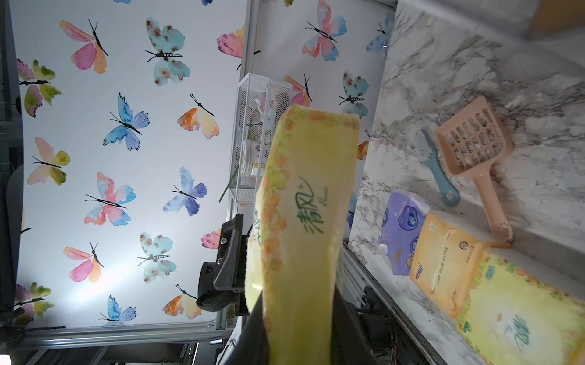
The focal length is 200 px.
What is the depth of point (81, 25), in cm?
48.8
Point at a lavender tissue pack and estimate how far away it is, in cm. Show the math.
Pixel: (407, 209)
Opposite edges: (390, 265), (413, 193)
Size in the image = √((413 - 390)² + (265 - 193)²) = 76 px
Actual size ≈ 14.3 cm
Distance from the camera = focal length × actual size / size in the image = 200 × 14.3 / 76 = 37.6 cm
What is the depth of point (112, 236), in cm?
59.8
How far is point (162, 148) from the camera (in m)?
0.585
